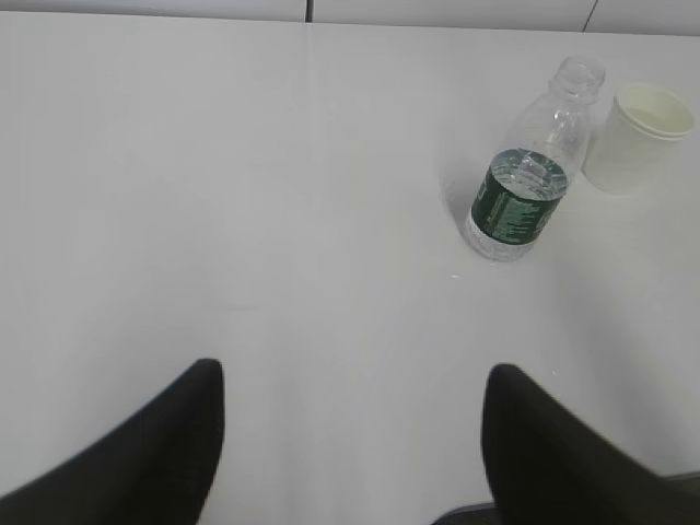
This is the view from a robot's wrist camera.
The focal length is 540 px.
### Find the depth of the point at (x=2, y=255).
40.3 centimetres

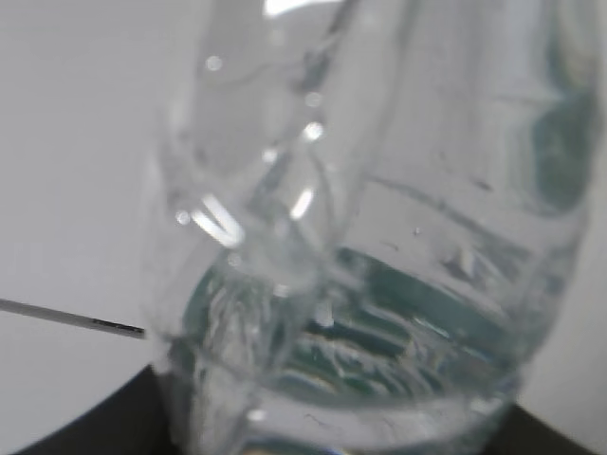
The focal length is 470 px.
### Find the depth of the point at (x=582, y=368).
24.1 centimetres

